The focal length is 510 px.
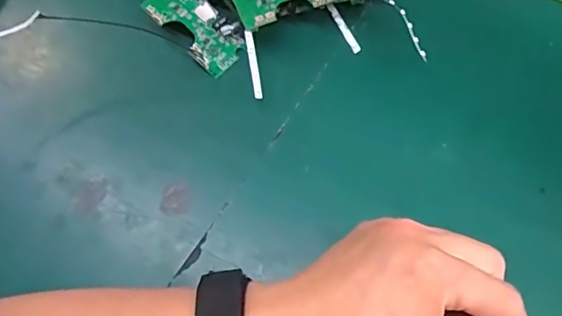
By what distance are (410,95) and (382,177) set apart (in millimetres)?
68

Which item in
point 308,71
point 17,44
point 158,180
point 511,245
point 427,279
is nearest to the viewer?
point 427,279

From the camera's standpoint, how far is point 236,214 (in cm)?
34.3

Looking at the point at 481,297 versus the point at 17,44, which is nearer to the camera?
the point at 481,297

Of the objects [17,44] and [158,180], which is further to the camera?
[17,44]

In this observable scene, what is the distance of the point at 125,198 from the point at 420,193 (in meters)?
0.198

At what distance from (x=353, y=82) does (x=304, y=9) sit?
0.072 meters

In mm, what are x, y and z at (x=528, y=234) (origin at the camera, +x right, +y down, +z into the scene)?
(154, 48, 321)

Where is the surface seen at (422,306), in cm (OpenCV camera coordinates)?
(6.2, 6.5, 22.5)

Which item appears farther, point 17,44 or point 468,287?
point 17,44

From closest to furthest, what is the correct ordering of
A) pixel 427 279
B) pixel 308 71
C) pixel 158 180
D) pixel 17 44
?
pixel 427 279
pixel 158 180
pixel 308 71
pixel 17 44

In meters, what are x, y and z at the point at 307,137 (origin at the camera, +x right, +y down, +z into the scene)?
(0.019, -0.014, 0.364)

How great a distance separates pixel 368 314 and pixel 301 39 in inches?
9.51

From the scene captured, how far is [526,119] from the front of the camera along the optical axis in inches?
13.88

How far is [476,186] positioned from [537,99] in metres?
0.082

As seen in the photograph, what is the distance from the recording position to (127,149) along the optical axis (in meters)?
0.371

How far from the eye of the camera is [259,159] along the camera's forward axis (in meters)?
0.359

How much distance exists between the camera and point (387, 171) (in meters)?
0.344

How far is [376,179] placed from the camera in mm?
343

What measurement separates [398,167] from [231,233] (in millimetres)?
119

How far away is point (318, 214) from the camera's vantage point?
1.109 ft

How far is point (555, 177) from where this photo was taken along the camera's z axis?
33.4cm

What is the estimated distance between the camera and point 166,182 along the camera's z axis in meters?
0.353
